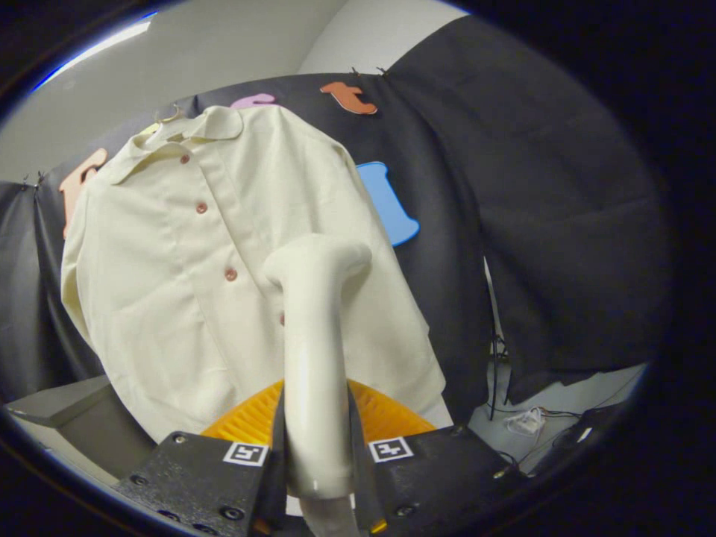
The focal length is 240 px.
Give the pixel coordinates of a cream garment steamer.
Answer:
(313, 329)

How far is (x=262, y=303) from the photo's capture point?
0.778 ft

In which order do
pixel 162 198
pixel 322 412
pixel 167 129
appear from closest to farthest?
pixel 322 412 → pixel 162 198 → pixel 167 129

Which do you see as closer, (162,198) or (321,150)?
(162,198)

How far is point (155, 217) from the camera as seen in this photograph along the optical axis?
21.3cm

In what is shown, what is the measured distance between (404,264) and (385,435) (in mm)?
660

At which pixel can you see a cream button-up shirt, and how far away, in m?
(194,246), 0.225 m

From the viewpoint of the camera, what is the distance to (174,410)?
16.6cm

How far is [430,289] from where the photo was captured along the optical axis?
71.8cm

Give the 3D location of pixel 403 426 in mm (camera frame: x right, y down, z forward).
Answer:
(24, 79, 85)

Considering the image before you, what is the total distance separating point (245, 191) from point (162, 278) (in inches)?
6.16

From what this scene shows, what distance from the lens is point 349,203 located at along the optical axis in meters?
0.29

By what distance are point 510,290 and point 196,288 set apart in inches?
38.69

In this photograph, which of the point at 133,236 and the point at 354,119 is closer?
the point at 133,236

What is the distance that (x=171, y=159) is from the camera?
0.23m

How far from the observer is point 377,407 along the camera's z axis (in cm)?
10.3

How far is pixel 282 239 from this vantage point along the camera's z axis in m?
0.26

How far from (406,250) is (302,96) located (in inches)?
31.25

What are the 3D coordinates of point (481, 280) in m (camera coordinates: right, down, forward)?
(0.451, 0.045, 0.806)
